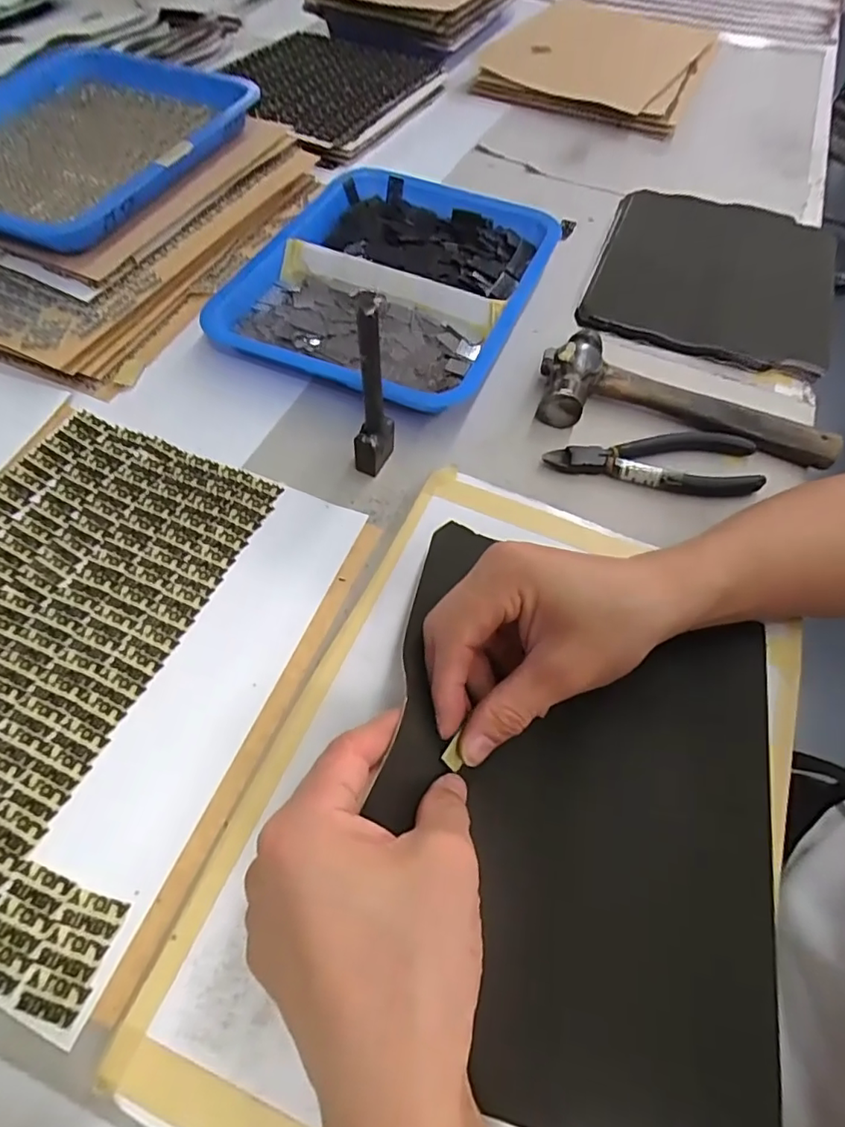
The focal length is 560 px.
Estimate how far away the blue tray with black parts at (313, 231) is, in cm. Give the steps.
Opposite edges: (240, 270), (501, 354)
Actual size across the view ≈ 23.0 cm
Size in pixels = √((501 - 240)² + (354 - 270)²) = 274 px
Distance = focal length × actual size / size in pixels = 560 × 23.0 / 274 = 47.0 cm
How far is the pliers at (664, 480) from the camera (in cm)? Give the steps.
Opposite edges: (542, 456), (766, 478)
Actual size across the view ≈ 16.0 cm
Size in pixels = √((766 - 542)² + (478 - 456)²) = 225 px
Distance = focal length × actual size / size in pixels = 560 × 16.0 / 225 = 39.8 cm
